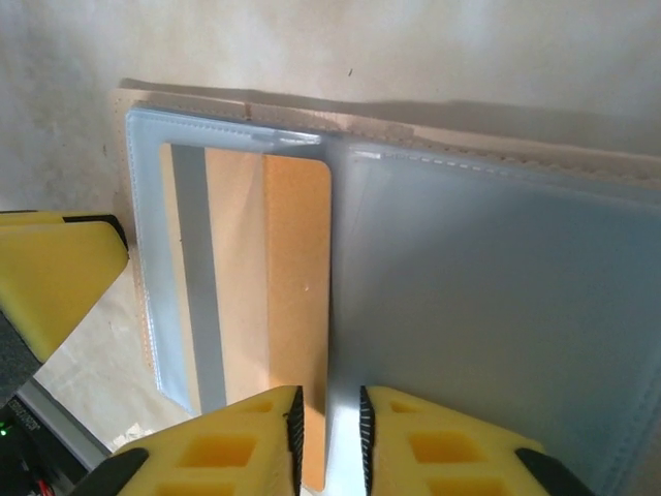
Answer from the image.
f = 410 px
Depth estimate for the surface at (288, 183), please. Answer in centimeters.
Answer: ~8.8 centimeters
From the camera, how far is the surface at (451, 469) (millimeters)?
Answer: ~59 millimeters
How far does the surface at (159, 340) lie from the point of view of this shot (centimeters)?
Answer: ~14.7 centimeters
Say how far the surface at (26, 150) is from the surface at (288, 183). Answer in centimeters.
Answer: ~15.8 centimeters
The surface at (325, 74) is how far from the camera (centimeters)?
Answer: ~8.4 centimeters
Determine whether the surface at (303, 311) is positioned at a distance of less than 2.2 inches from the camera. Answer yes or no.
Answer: No
